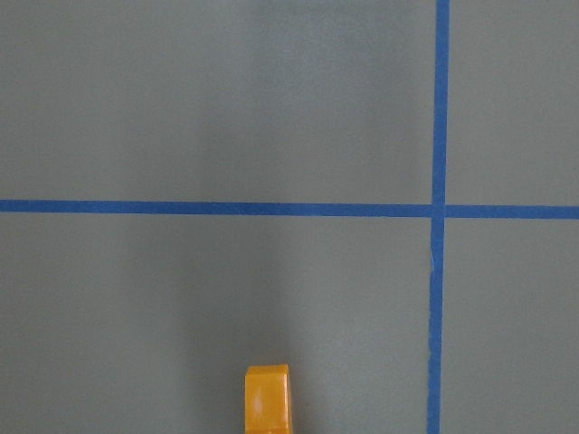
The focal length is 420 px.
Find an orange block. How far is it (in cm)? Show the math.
Location: (268, 395)
Edge pixels: (245, 399), (290, 399)
Size in the image = 290 - 245 = 45 px
Physical size ≈ 3.3 cm
Depth = focal length × physical size / size in the image = 420 × 3.3 / 45 = 30.8 cm
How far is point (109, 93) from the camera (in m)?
0.33
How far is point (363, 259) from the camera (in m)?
0.32
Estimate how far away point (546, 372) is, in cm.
32.0
